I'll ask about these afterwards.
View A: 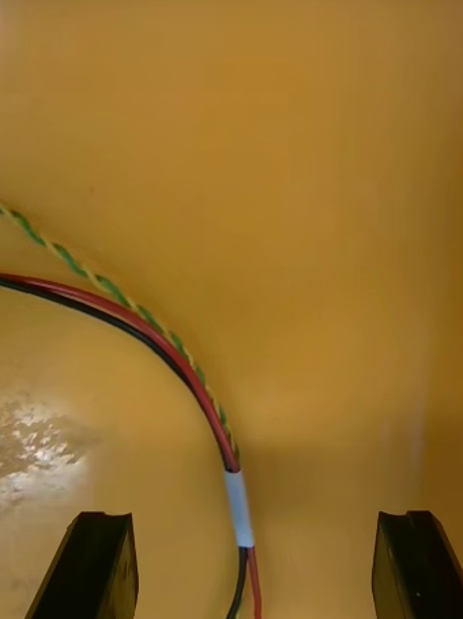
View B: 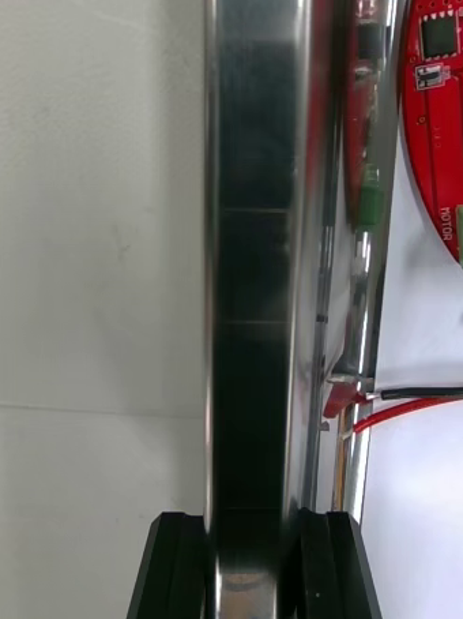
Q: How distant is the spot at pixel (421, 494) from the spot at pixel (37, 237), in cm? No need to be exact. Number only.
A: 9
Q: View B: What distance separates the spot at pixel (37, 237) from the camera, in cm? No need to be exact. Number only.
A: 10
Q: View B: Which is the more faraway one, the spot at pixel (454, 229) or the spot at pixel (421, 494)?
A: spot at pixel (421, 494)
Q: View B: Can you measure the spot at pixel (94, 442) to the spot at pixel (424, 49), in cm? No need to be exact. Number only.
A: 10
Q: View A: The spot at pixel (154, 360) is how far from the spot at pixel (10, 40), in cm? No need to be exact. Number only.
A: 7
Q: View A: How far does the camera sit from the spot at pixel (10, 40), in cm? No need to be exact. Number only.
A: 9
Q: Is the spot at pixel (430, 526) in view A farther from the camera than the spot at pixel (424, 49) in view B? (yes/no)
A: yes
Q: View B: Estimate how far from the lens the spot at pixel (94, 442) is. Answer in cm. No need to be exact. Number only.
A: 12
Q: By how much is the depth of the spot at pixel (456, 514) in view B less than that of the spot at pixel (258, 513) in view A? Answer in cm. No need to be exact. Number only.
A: 2
